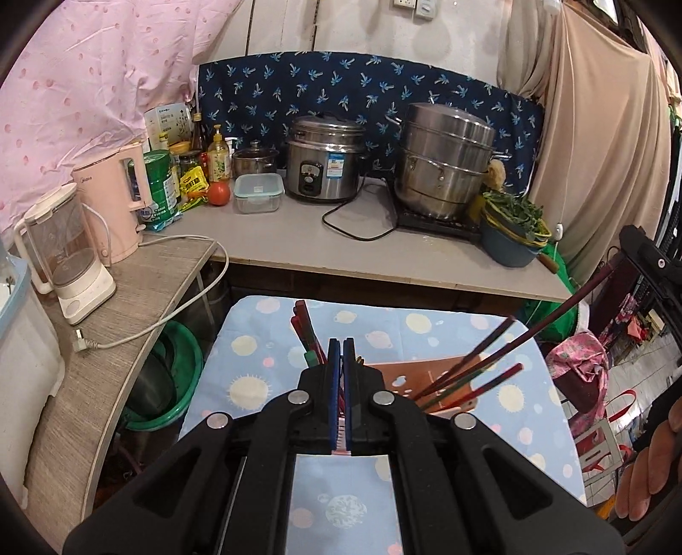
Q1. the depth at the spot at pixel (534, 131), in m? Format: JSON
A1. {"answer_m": 0.747}

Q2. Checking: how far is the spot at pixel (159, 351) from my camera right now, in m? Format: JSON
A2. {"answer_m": 0.523}

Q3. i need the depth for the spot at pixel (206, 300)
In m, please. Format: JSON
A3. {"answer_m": 0.635}

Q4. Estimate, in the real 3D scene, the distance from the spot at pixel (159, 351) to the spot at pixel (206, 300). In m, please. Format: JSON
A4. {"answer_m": 0.193}

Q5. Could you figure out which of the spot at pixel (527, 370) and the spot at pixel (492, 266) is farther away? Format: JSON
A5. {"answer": "spot at pixel (492, 266)"}

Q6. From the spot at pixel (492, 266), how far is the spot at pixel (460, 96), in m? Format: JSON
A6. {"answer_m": 0.675}

